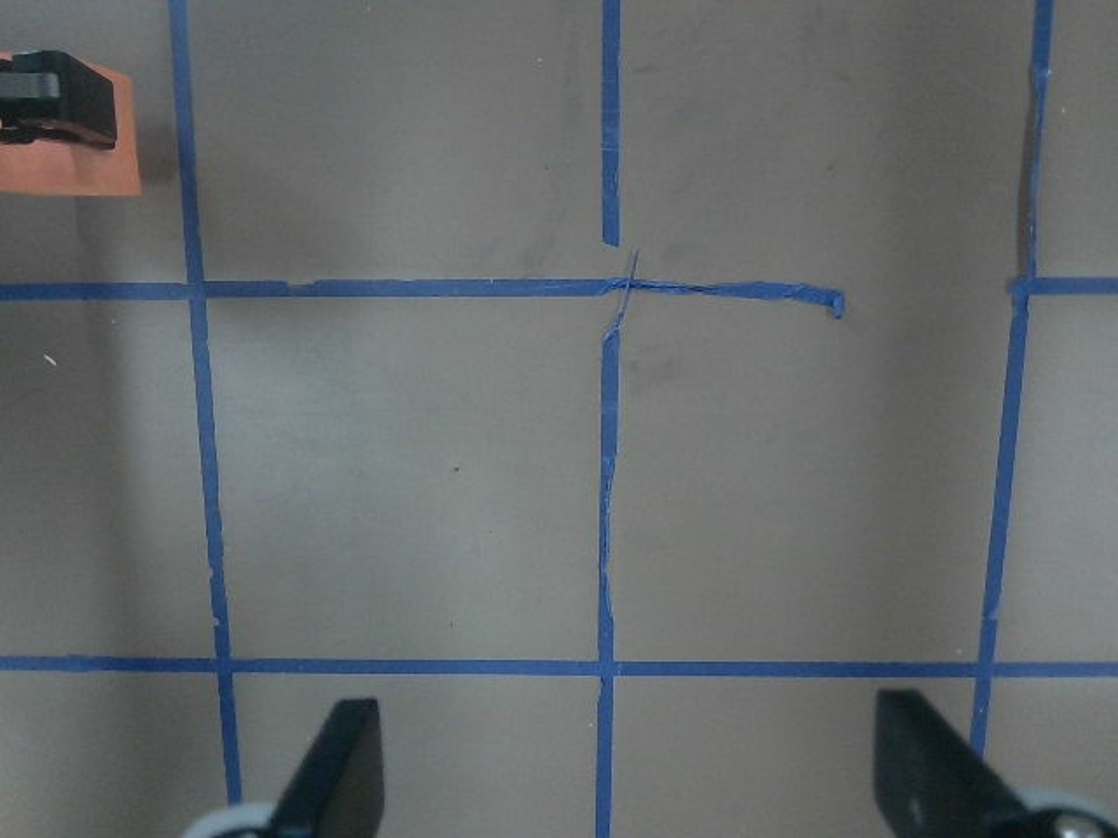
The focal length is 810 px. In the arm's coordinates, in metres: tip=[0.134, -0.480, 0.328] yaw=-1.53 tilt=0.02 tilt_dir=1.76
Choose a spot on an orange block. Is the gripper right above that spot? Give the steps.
Orange block: pixel (44, 166)
Going straight down, the gripper lands at: (595, 457)
Error right in the picture: about -0.276 m
Error up in the picture: about 0.167 m
Picture right, in the arm's axes = (cos(yaw), sin(yaw)) = (cos(-1.53), sin(-1.53)) = (0.041, -0.999)
Picture up, in the arm's axes = (-sin(yaw), cos(yaw)) = (0.999, 0.041)
Move = error right * picture right + error up * picture up = -0.276 * (0.041, -0.999) + 0.167 * (0.999, 0.041) = (0.156, 0.283) m
Goal = tip + move = (0.134, -0.480) + (0.156, 0.283) = (0.290, -0.197) m
Length of the move = sqrt(0.156^2 + 0.283^2) = 0.323 m
Lined up (within 0.02 m)? 0.323 >= 0.02, so no
